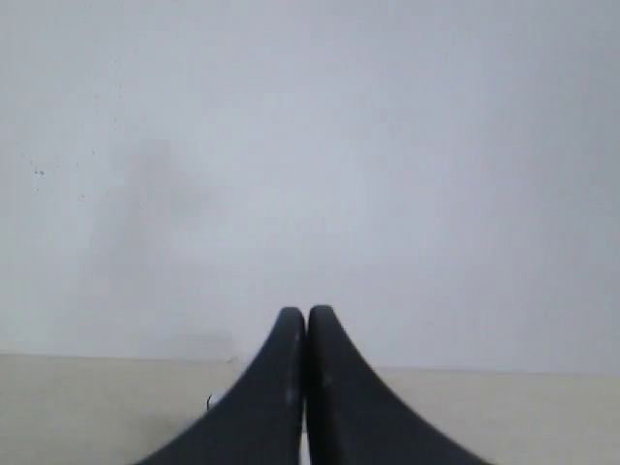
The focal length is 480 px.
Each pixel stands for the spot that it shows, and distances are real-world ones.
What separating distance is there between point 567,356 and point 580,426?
13.5 cm

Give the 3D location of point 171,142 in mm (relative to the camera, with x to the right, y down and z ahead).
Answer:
(-197, -101, 692)

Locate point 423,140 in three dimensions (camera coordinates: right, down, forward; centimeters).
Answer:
(15.7, -9.7, 64.9)

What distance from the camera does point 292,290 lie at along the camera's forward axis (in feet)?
2.442

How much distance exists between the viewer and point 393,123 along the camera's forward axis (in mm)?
647

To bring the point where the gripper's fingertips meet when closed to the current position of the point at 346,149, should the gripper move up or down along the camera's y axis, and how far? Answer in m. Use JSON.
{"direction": "up", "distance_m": 0.119}

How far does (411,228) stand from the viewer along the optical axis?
0.686 m

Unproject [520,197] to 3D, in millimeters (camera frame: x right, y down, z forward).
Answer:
(289, -21, 654)

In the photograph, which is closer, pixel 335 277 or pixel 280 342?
pixel 280 342

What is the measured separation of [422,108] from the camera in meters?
0.637

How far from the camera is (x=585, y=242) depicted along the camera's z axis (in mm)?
659

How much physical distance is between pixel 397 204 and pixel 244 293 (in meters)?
0.278

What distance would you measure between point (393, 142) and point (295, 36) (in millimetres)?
191

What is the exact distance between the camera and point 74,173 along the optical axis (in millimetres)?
730

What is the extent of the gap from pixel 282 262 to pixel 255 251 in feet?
0.147

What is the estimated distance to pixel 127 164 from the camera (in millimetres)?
713

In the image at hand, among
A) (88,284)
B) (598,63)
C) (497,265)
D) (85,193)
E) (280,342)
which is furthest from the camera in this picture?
(88,284)

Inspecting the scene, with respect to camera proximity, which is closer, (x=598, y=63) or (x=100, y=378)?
(x=598, y=63)

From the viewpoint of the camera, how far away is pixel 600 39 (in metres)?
0.579

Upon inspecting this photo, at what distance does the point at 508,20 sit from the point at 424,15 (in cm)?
9.9

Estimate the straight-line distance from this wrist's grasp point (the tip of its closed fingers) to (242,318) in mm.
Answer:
674

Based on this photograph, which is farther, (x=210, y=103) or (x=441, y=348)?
(x=441, y=348)

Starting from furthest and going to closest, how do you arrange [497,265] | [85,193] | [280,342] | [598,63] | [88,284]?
[88,284], [85,193], [497,265], [598,63], [280,342]

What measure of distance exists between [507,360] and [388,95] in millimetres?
439

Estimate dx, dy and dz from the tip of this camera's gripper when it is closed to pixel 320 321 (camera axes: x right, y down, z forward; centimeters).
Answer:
(0.3, -0.8, -1.3)

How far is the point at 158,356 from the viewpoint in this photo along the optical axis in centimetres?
80.7

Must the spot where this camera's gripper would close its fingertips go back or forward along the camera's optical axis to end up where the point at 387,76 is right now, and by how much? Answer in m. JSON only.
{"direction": "forward", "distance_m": 0.508}
